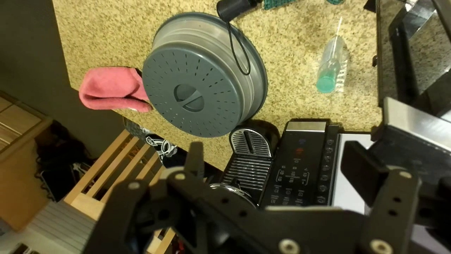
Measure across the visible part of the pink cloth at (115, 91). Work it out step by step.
Actual size ≈ 11.0 cm
Edges: (114, 108), (117, 66)
Size in the image = √((117 - 114)² + (108 - 66)²) = 42 px
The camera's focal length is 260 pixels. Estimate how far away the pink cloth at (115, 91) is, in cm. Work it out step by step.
Distance = focal length × actual size / size in the image = 260 × 11.0 / 42 = 68.1 cm
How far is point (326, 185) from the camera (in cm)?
39.0
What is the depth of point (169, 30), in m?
0.475
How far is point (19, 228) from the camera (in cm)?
357.6
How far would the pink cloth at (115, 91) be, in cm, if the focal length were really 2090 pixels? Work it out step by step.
Distance = focal length × actual size / size in the image = 2090 × 11.0 / 42 = 547.4 cm
